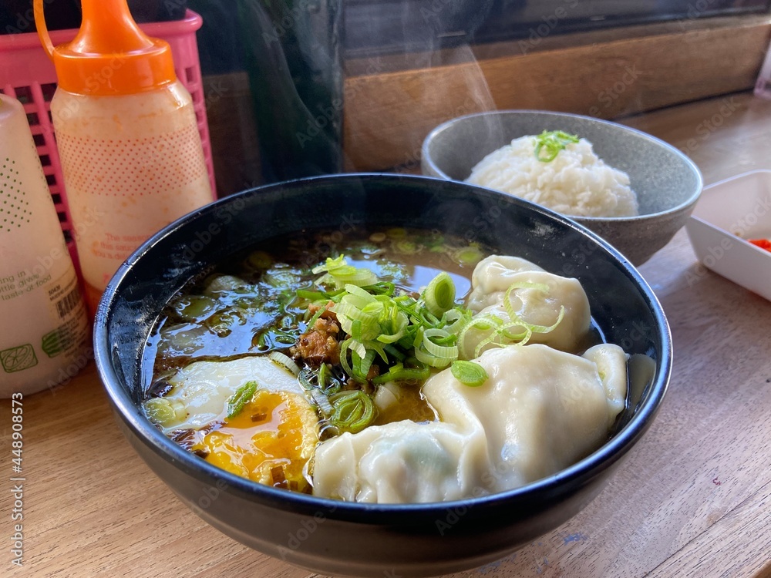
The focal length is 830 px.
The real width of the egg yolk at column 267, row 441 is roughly 3.8 centimetres.
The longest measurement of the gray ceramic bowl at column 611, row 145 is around 13.0 centimetres.
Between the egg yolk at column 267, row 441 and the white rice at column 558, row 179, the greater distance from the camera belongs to the white rice.
